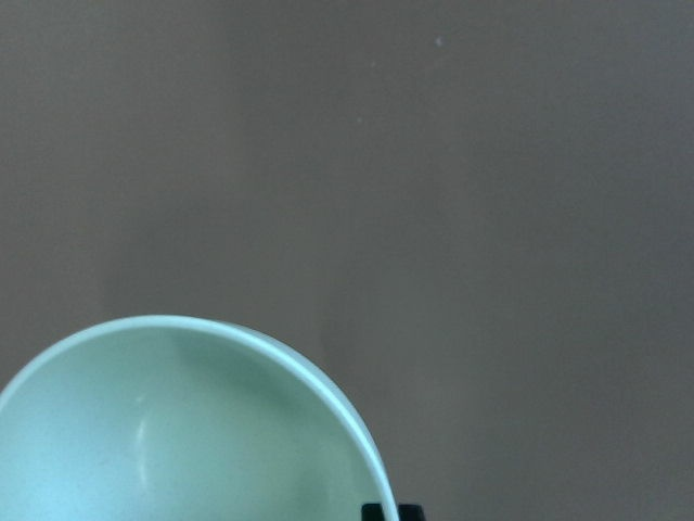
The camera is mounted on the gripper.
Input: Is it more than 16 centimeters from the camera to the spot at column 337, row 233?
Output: yep
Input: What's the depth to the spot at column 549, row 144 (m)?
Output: around 0.186 meters
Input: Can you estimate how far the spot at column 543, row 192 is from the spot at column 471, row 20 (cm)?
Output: around 7.1 centimeters
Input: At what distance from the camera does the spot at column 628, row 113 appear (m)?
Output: around 0.177 meters
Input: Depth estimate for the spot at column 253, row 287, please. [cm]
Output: around 23.3 centimeters
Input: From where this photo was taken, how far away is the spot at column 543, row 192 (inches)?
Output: around 7.4 inches
